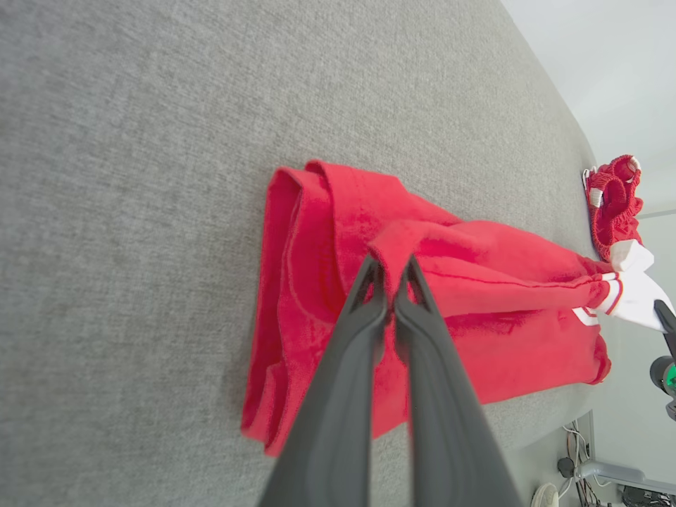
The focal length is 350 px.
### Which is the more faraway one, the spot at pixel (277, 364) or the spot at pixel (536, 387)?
the spot at pixel (536, 387)

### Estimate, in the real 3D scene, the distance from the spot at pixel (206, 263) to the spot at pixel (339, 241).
44 mm

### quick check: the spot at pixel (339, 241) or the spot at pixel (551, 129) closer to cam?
the spot at pixel (339, 241)

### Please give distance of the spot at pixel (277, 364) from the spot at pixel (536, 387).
235 mm

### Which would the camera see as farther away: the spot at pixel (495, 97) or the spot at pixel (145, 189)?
the spot at pixel (495, 97)

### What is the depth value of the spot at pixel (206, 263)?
115 mm

